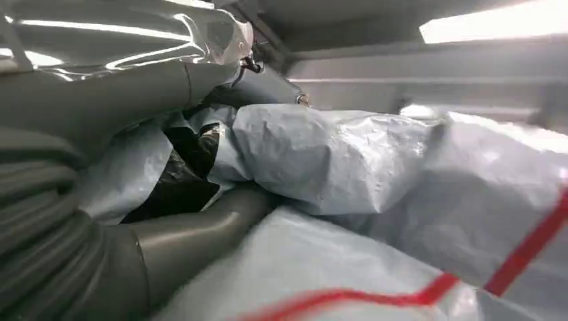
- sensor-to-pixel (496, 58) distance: 2.00 meters
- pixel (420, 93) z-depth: 2.32 meters
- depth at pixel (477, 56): 2.07 meters
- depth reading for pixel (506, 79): 1.95 meters
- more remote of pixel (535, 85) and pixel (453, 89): pixel (453, 89)
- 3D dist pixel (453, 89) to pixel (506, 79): 0.33 meters
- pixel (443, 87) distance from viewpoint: 2.22 meters
